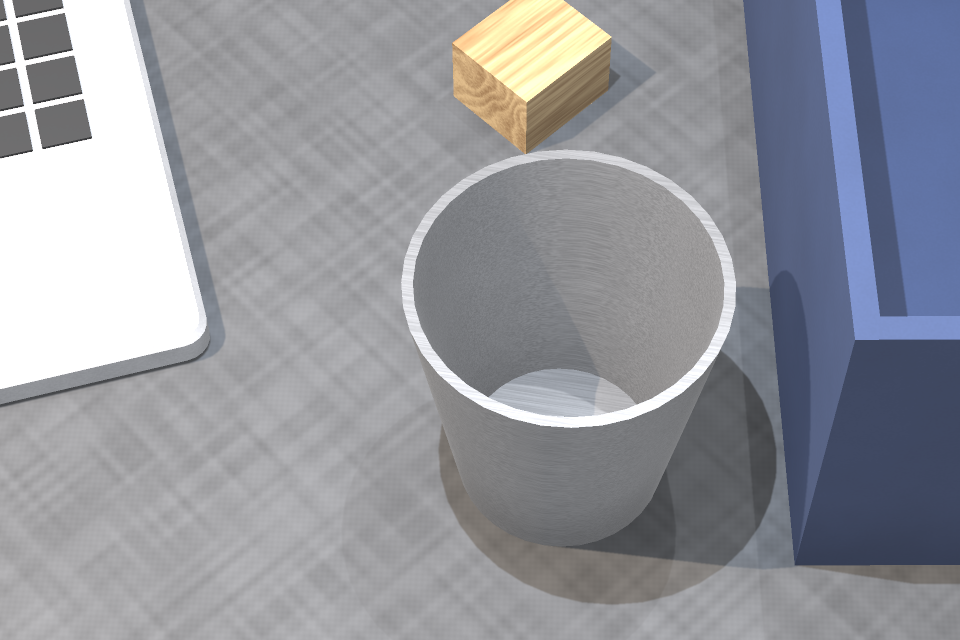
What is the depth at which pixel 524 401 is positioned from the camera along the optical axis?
61.5 cm

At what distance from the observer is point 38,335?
620 millimetres

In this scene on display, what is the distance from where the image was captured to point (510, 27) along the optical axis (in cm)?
66.5

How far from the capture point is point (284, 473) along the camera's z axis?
1.993ft

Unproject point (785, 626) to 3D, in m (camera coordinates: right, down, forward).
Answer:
(0.085, 0.086, 0.580)

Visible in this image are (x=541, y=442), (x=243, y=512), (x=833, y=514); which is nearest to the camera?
(x=541, y=442)

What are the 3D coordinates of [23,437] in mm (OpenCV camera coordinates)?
(-135, 35, 615)

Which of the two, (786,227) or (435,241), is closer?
(435,241)

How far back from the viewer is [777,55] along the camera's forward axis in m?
0.621

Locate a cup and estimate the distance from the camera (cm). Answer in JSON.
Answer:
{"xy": [566, 334], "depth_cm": 61.0}

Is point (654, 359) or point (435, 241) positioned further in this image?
point (654, 359)

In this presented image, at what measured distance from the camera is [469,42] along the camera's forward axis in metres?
0.661

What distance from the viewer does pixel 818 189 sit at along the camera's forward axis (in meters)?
0.543

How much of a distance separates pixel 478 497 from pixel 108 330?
125mm

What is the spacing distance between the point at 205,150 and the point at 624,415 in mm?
218

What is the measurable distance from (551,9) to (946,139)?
0.440ft

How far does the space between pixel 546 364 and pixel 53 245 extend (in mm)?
157

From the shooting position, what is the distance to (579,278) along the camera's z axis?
23.26 inches
